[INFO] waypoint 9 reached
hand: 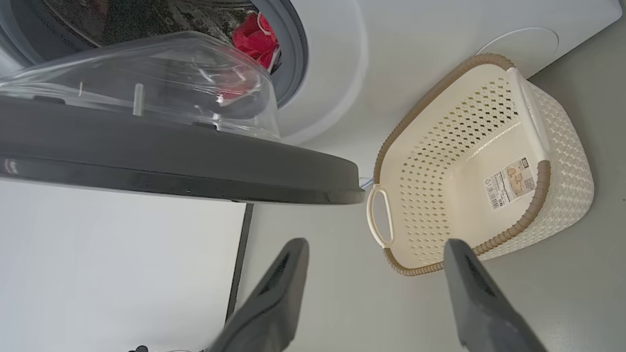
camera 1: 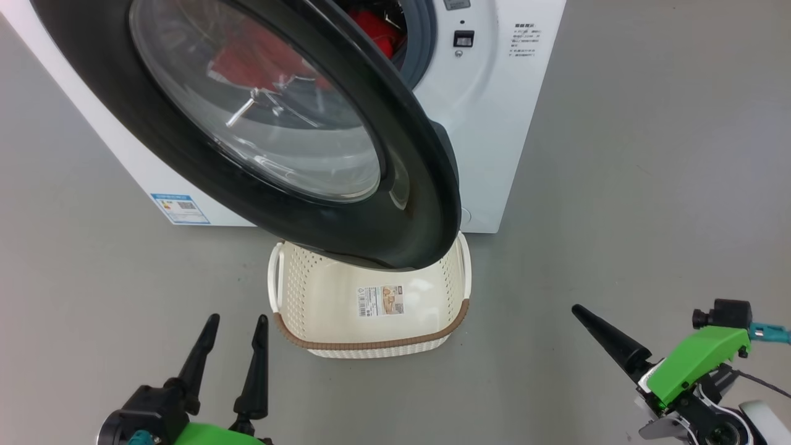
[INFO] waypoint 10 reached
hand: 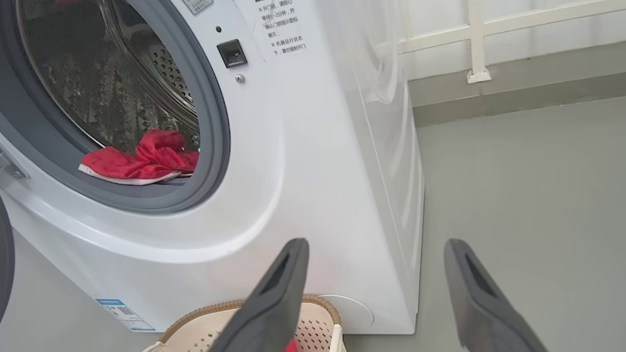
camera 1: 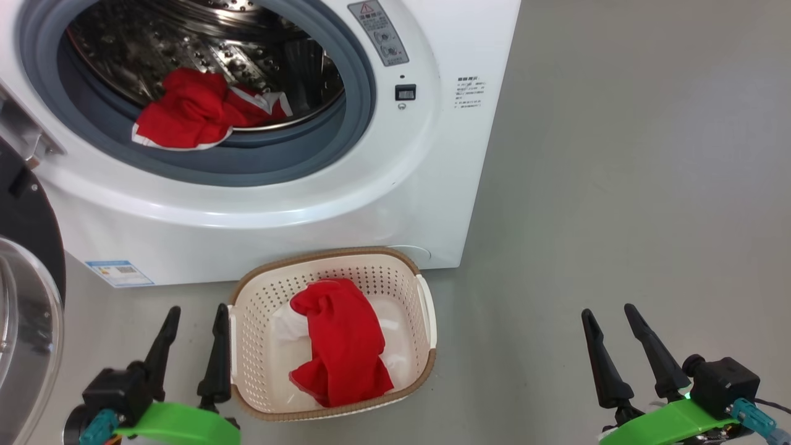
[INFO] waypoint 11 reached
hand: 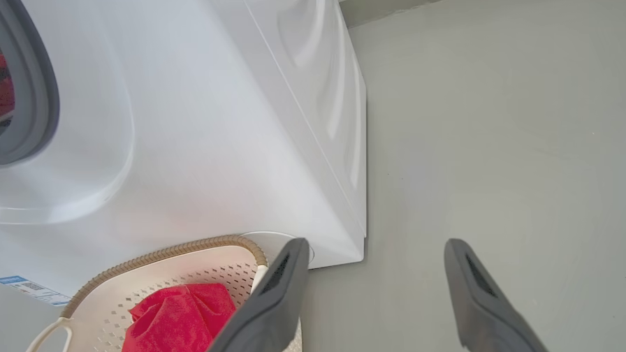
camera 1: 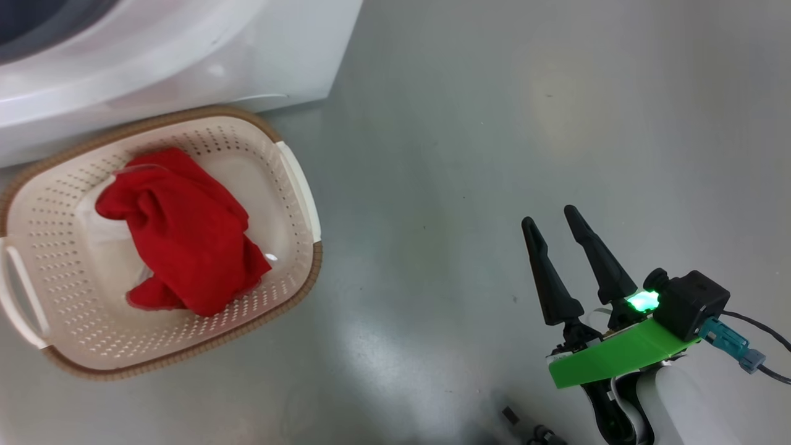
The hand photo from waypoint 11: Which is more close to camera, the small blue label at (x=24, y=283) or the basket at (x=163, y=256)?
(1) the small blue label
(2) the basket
2

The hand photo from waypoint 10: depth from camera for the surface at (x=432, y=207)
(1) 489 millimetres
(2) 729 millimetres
2

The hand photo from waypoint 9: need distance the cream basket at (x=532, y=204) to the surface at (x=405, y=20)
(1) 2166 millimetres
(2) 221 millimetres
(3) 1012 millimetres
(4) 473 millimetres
2

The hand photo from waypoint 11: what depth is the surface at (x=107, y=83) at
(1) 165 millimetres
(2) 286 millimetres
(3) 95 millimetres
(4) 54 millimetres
2

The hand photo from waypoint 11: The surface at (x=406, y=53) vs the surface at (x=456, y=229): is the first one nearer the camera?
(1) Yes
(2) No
2

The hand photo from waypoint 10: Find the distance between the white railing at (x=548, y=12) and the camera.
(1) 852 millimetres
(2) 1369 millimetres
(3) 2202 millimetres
1

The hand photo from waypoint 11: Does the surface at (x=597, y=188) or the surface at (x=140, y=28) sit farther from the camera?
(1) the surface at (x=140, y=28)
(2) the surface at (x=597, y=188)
2

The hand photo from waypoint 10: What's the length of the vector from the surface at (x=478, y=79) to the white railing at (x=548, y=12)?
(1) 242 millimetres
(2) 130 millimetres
1

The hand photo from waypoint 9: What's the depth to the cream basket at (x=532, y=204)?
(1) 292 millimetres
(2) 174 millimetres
1

